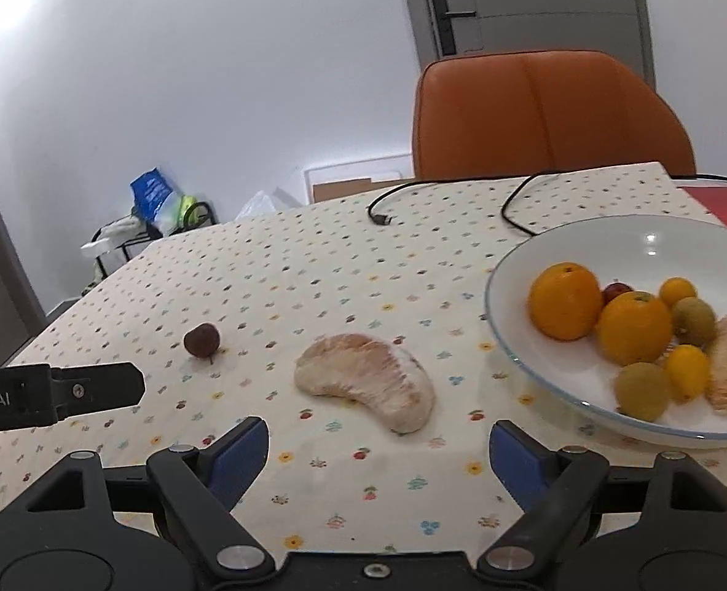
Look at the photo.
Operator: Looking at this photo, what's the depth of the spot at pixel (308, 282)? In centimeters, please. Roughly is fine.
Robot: 37 centimeters.
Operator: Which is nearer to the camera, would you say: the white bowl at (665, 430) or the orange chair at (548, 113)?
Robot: The white bowl.
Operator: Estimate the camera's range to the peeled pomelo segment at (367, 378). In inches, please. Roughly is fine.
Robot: 9 inches.
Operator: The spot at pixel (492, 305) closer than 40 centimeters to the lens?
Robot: Yes.
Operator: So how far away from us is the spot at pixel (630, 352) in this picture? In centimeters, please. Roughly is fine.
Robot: 19 centimeters.
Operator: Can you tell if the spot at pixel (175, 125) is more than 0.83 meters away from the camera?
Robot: Yes.
